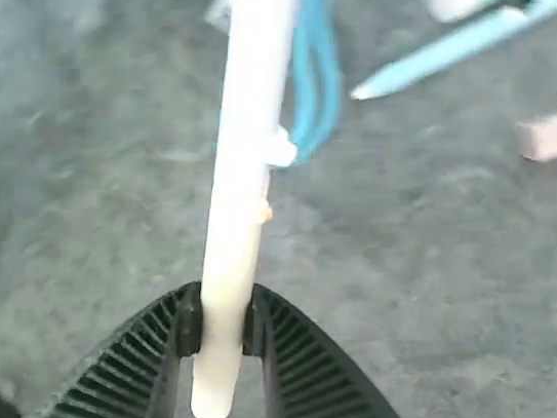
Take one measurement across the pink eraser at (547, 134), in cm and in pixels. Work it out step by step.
True span ~ 2.0 cm
Edge pixels: (542, 117), (555, 158)
Span in the image = sqrt((555 - 542)**2 + (158 - 117)**2) = 43 px
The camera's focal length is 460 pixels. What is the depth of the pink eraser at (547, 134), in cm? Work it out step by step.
Distance from the camera = focal length * true span / span in the image = 460 * 2.0 / 43 = 21.4 cm
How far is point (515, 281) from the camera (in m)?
0.239
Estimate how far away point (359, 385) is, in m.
0.094
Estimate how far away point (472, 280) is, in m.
0.239
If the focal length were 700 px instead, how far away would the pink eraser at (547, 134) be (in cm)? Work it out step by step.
Distance from the camera = focal length * true span / span in the image = 700 * 2.0 / 43 = 32.6 cm
